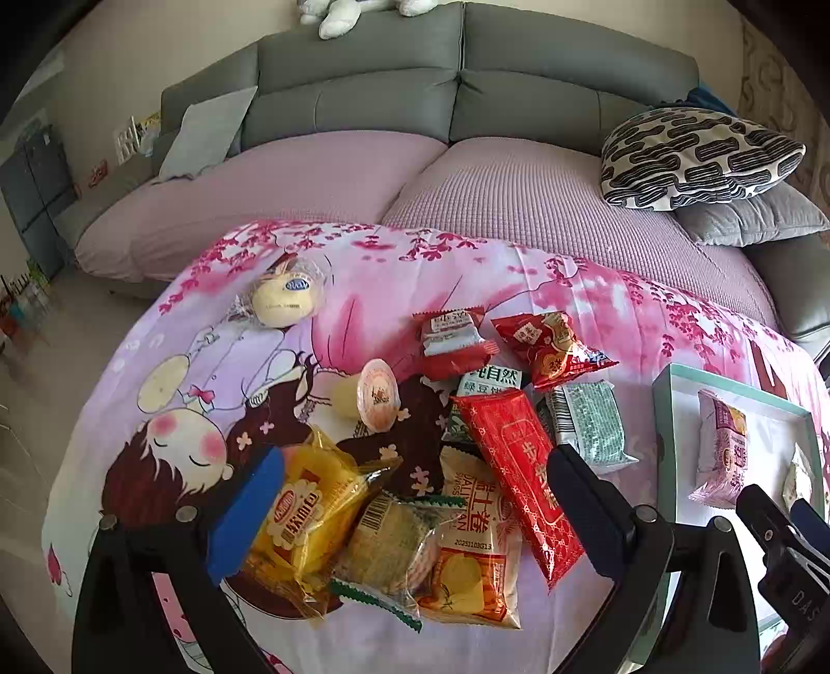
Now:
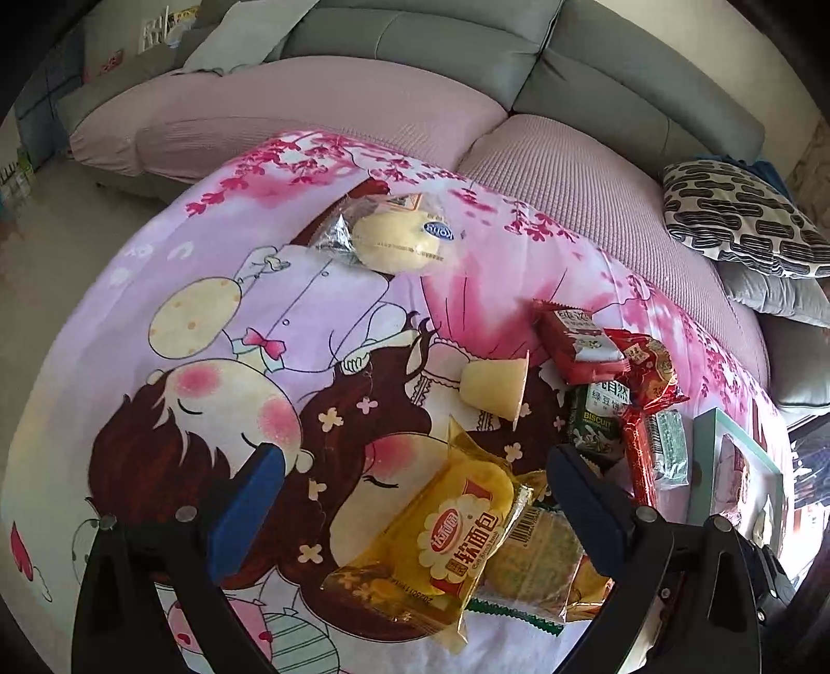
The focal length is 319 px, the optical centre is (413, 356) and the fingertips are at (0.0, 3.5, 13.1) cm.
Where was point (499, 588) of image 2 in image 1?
[353, 572]
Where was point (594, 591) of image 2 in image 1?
[463, 590]
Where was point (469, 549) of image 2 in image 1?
[296, 521]
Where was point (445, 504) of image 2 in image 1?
[285, 487]
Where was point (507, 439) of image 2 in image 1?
[382, 442]
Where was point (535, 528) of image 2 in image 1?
[384, 517]
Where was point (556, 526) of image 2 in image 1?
[404, 515]
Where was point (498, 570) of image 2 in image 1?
[355, 556]
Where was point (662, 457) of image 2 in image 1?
[574, 436]
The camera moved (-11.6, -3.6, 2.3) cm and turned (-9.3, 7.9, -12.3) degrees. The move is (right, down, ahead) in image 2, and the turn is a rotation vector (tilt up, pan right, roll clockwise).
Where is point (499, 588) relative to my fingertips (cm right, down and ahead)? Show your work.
In image 1: (353, 572)
Lens distortion: too large to triangulate
Estimated depth ~ 12.5 cm
Right of the camera ~ 4.3 cm
Down from the camera ~ 11.6 cm
From the fingertips = (right, down, depth) - fingertips = (4.3, 11.6, 12.5) - (0.0, 3.5, 13.1) = (4.3, 8.1, -0.6) cm
Between the fingers? no
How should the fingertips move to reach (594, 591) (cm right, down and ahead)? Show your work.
In image 1: (463, 590)
Lens distortion: too large to triangulate
Estimated depth ~ 11.9 cm
Right of the camera ~ 10.0 cm
Down from the camera ~ 13.0 cm
From the fingertips = (right, down, depth) - fingertips = (10.0, 13.0, 11.9) - (0.0, 3.5, 13.1) = (10.0, 9.5, -1.2) cm
Between the fingers? no
